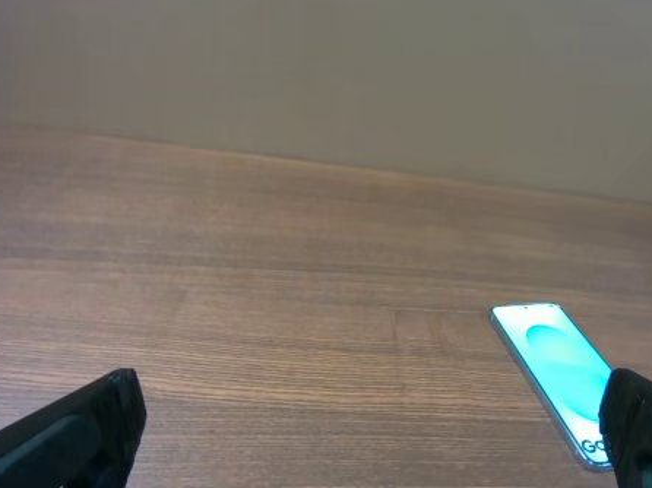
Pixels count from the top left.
Prompt: In the photo, does the phone at x=567, y=370 appear to the left of the hand?
Response: no

Prompt: How far does the hand need to go straight ahead to be even with the phone at x=567, y=370? Don't use digits.
Response: twenty centimetres

